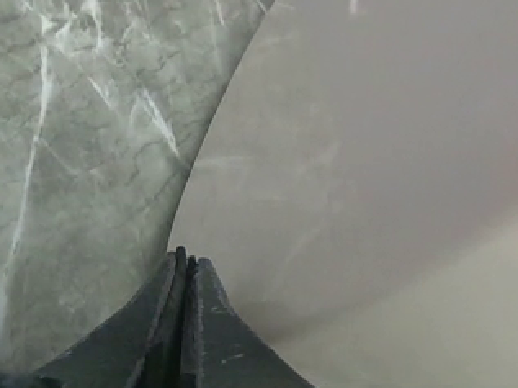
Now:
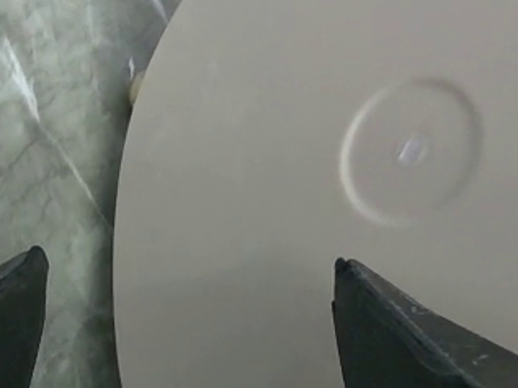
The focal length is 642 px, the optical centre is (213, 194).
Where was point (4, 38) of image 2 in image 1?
[143, 89]
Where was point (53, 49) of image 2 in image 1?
[186, 92]
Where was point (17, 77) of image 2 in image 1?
[156, 120]
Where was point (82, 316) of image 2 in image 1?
hidden
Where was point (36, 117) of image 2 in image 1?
[175, 151]
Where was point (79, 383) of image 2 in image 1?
hidden
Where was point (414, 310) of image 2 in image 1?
on the gripper
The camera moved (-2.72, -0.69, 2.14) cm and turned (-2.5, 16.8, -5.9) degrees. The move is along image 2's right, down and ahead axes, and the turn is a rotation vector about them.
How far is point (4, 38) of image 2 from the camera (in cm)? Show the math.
Match in image 1: (143, 89)
Lens distortion: small
Corrected for the turn = (143, 89) rotated by (2.5, -16.8, 5.9) degrees = (-47, 33)
Parallax in x = -47 - 4 = -51 px
Pixels from centre = -47 - 213 = -260 px
Depth = (focal length * move right - pixels from centre * move ahead) / parallax = (642 * (-2.72) - (-260) * 2.14) / (-51) = (-1746.24 - (-556.4)) / (-51) = -1189.84 / (-51) = 23.3 cm
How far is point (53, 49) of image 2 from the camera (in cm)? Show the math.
Match in image 1: (186, 92)
Lens distortion: small
Corrected for the turn = (186, 92) rotated by (2.5, -16.8, 5.9) degrees = (2, 44)
Parallax in x = 2 - 53 = -51 px
Pixels from centre = 2 - 213 = -211 px
Depth = (focal length * move right - pixels from centre * move ahead) / parallax = (642 * (-2.72) - (-211) * 2.14) / (-51) = (-1746.24 - (-451.54)) / (-51) = -1294.7 / (-51) = 25.4 cm
